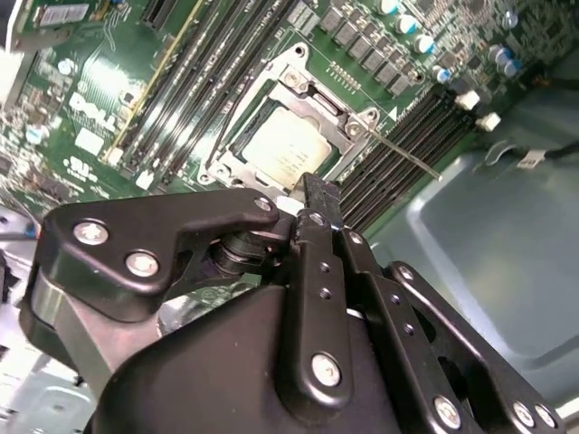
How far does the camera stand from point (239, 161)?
214 mm

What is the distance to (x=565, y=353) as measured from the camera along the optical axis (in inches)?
5.09

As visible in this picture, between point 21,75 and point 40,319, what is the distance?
0.17m

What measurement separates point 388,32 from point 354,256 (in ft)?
0.45

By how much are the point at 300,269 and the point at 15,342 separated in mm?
246

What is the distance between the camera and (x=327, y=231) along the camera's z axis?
118 millimetres

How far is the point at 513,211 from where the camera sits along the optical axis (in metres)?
0.18

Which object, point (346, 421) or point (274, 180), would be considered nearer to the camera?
point (346, 421)

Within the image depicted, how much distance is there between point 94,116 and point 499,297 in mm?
231

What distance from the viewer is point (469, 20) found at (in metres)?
0.19

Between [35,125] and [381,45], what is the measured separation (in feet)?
0.65

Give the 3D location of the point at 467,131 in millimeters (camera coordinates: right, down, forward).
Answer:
(108, -51, 216)

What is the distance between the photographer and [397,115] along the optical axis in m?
0.21

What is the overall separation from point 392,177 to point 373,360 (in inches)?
6.65

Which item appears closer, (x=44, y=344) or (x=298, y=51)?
(x=44, y=344)

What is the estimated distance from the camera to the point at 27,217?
23.5cm

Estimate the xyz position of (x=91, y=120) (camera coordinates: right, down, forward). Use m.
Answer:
(-0.113, -0.054, 0.203)

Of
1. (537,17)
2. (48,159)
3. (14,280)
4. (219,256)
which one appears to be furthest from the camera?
(14,280)

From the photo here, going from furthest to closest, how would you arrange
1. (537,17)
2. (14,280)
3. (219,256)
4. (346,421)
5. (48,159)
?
(14,280)
(48,159)
(537,17)
(219,256)
(346,421)

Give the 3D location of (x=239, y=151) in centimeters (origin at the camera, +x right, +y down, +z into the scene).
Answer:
(-2.9, -3.8, 21.2)

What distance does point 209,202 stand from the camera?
3.91 inches

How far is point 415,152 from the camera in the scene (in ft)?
0.73

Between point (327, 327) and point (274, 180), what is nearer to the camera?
point (327, 327)
